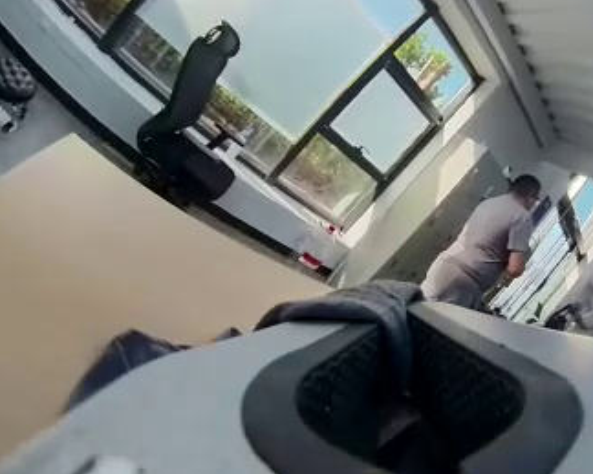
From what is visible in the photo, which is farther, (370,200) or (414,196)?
(370,200)

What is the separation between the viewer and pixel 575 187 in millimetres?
3033

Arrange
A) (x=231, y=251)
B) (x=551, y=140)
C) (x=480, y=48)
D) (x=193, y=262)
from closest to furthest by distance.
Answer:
(x=193, y=262) < (x=231, y=251) < (x=480, y=48) < (x=551, y=140)

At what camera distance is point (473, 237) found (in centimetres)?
133.4

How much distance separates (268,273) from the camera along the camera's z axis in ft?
2.378

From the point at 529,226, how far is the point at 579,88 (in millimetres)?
1587

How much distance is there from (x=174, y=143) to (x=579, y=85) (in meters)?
2.998

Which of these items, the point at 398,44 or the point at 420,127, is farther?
the point at 420,127

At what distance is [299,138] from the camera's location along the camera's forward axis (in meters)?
2.241

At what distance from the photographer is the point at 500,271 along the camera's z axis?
4.146ft

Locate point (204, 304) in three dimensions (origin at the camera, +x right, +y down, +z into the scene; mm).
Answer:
(-165, 121, 522)

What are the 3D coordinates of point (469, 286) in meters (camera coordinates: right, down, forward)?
(0.891, 0.310, 1.304)

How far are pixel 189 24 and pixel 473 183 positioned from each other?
2499 millimetres

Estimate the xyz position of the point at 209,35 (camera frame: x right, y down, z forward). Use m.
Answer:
(-0.534, -1.009, 1.268)

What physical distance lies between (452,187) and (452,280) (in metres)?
0.858

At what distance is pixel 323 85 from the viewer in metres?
2.029

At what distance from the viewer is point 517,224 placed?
1.154 metres

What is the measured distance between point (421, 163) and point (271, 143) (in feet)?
4.413

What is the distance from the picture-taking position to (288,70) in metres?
1.947

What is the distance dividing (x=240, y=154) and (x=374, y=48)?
1.425 meters

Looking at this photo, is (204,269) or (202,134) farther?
(202,134)

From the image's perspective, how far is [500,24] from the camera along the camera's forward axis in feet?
4.506

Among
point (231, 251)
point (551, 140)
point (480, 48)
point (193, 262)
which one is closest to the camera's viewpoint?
point (193, 262)
